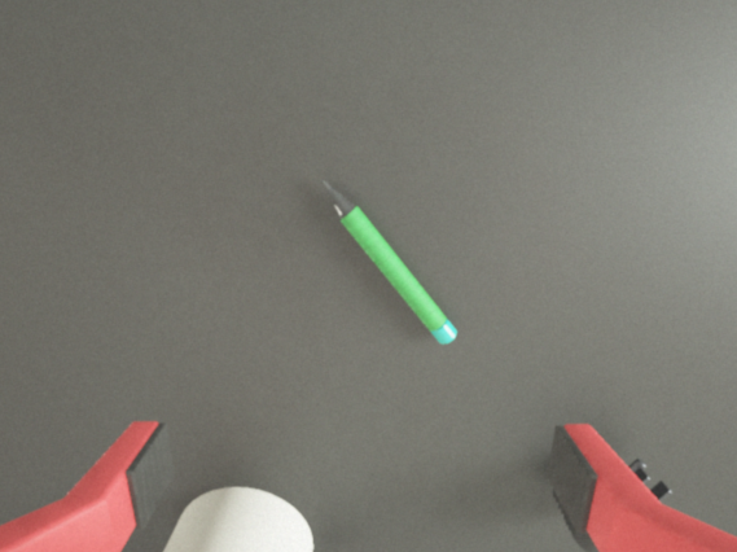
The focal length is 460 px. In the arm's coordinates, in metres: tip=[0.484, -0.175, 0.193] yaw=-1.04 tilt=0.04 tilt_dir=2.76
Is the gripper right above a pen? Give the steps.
Pen: pixel (391, 266)
Going straight down, the gripper lands at: (367, 296)
Gap right in the image ≈ 0.011 m
Gap up in the image ≈ 0.017 m
Image right, in the arm's axes = (cos(yaw), sin(yaw)) = (cos(-1.04), sin(-1.04)) = (0.506, -0.862)
Image up, in the arm's axes = (-sin(yaw), cos(yaw)) = (0.862, 0.506)
Move = gap right × image right + gap up × image up = 0.011 × (0.506, -0.862) + 0.017 × (0.862, 0.506) = (0.020, -0.001) m
New position = tip + move = (0.484, -0.175) + (0.020, -0.001) = (0.504, -0.176) m
Distance to move = √(0.020² + (-0.001)²) = 0.02002 m
Lined up (within 0.02 m)? 0.02002 ≥ 0.02, so no
